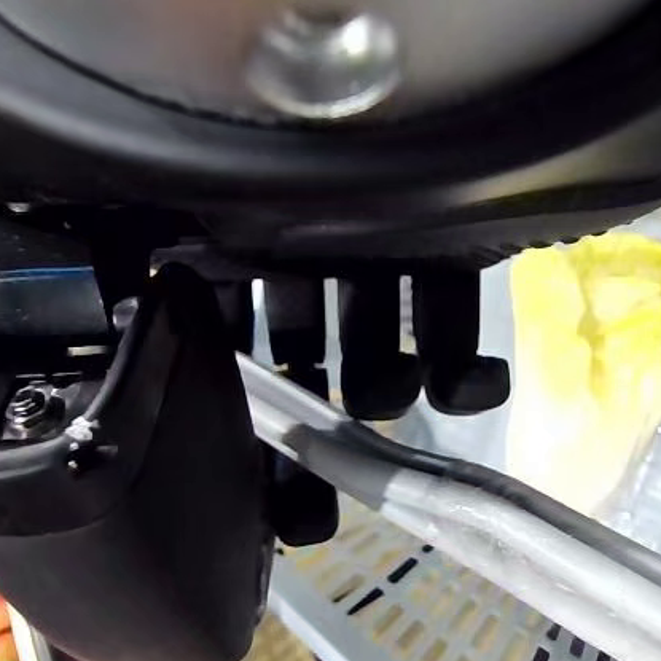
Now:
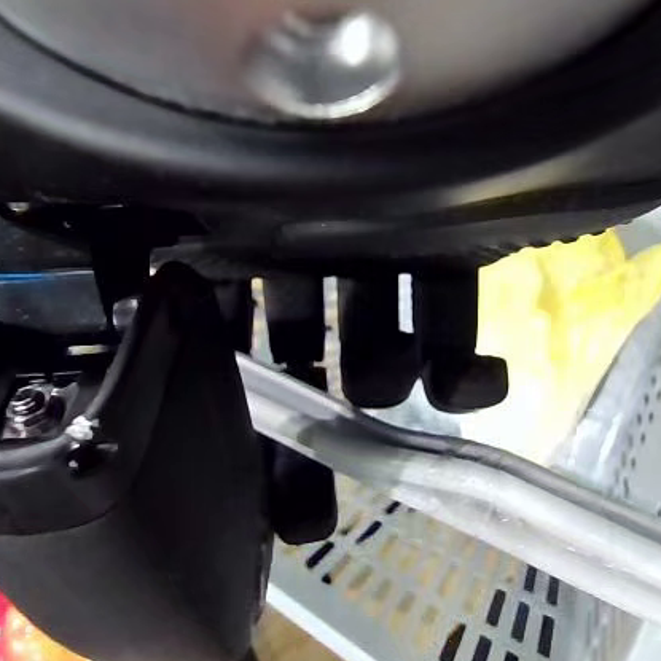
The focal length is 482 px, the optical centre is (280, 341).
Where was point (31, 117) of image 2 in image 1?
on the gripper
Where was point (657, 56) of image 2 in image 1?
on the gripper
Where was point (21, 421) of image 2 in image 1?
on the gripper
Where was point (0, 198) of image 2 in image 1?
on the gripper
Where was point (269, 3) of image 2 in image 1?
moved
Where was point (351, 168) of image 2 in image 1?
on the gripper
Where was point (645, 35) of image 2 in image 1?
on the gripper
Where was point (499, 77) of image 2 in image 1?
on the gripper
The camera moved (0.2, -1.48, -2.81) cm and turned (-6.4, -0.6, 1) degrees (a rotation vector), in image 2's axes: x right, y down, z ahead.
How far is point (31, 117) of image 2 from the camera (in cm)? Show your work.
Same point in image 1: it moves with the camera, so can't triangulate
Depth: about 4.3 cm
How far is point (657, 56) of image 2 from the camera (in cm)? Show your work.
Same point in image 1: it moves with the camera, so can't triangulate
Depth: about 4.4 cm
